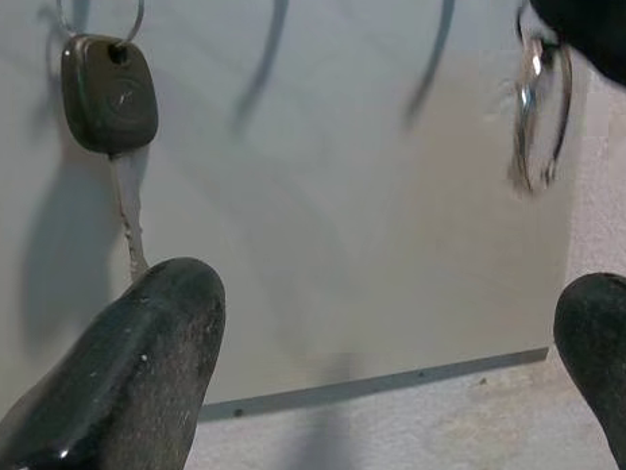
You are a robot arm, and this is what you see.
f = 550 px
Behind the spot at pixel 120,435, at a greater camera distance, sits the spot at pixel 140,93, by 107 mm.
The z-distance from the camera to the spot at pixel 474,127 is 209 mm.
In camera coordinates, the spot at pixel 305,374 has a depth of 225 mm.
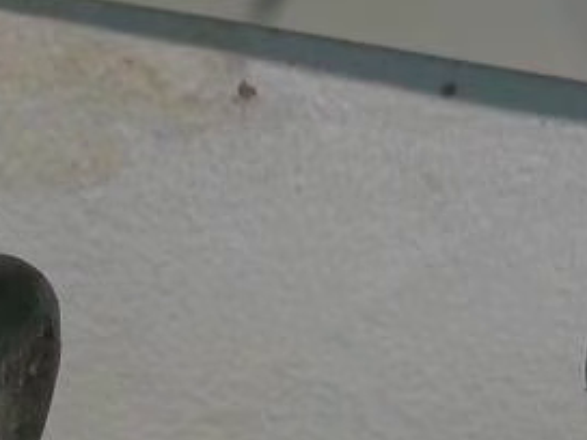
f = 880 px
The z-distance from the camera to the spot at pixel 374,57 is 213 mm.
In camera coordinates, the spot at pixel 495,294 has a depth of 250 mm.
